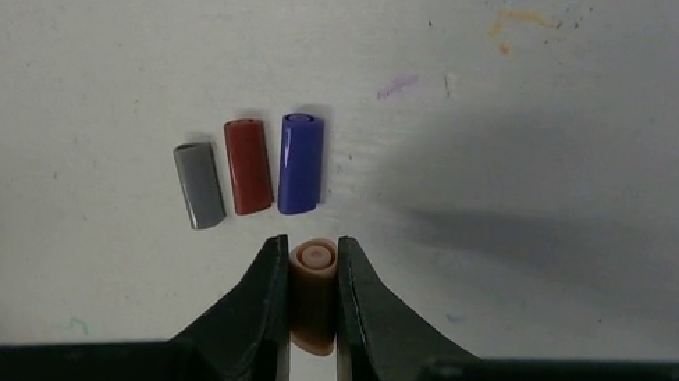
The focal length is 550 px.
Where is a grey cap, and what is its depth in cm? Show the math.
Pixel: (194, 159)
Opposite edges: (191, 143), (208, 227)
Span in the image = √((208 - 191)² + (227 - 143)²) = 86 px
True span ≈ 3.1 cm
Distance from the camera = focal length × true span / span in the image = 550 × 3.1 / 86 = 19.8 cm
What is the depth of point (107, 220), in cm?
23.9
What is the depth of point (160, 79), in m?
0.199
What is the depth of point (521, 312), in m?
0.153
